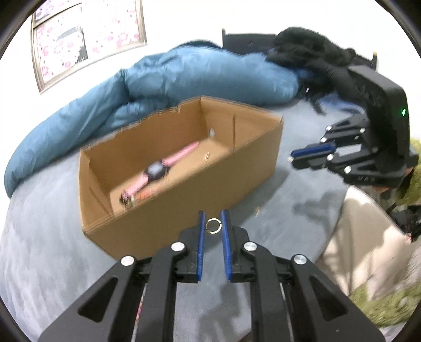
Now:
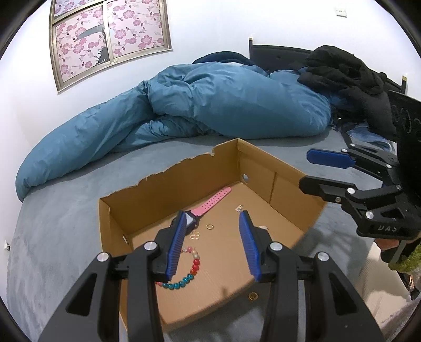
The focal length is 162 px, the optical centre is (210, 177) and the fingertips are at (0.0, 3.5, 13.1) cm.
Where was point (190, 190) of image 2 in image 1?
[161, 144]
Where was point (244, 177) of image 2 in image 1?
[210, 133]
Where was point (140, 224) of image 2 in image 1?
[117, 178]
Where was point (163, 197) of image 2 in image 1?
[137, 150]
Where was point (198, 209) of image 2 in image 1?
[169, 160]
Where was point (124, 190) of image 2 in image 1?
[103, 144]
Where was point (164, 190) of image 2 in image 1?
[138, 143]
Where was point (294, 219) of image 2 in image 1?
[259, 162]
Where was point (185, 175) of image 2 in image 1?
[156, 130]
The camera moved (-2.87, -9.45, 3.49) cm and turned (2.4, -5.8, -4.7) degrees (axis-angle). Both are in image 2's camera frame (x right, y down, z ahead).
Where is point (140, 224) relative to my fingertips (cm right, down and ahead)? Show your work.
Same point in image 1: (117, 178)
Lens distortion: too large to triangulate
Depth by eye ≈ 29.5 cm
Right of the camera ≈ -14.1 cm
Down from the camera ≈ 9.5 cm
From the fingertips = (right, down, depth) − fingertips = (-14.1, 9.5, 29.5) − (0.0, 3.5, 13.1) = (-14.1, 6.0, 16.4) cm
If I closed now, would that point be between the fingertips? no
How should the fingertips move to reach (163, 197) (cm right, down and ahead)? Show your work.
Same point in image 1: (137, 150)
Lens distortion: too large to triangulate
Depth by eye ≈ 29.8 cm
Right of the camera ≈ -8.9 cm
Down from the camera ≈ 3.9 cm
From the fingertips = (right, down, depth) − fingertips = (-8.9, 3.9, 29.8) − (0.0, 3.5, 13.1) = (-8.9, 0.4, 16.7) cm
If I closed now, would that point be between the fingertips? no
